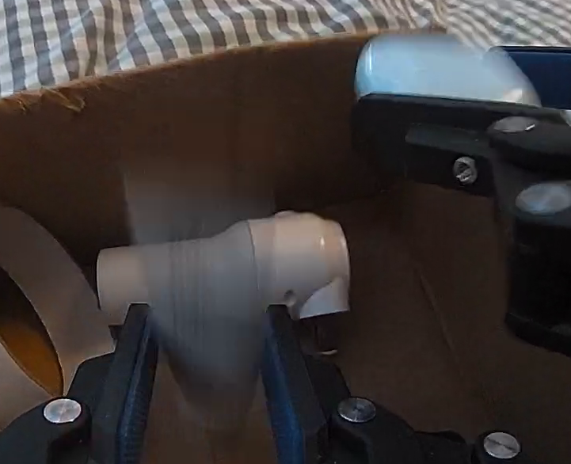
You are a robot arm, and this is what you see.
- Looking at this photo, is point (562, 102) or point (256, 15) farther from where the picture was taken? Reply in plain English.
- Farther: point (256, 15)
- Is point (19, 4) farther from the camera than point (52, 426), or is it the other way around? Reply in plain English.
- That would be point (19, 4).
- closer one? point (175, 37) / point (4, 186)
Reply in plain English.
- Looks like point (4, 186).
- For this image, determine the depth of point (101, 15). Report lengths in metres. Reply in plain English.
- It's about 0.30 m away.
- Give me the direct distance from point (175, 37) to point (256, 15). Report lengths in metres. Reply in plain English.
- Around 0.07 m, point to point.
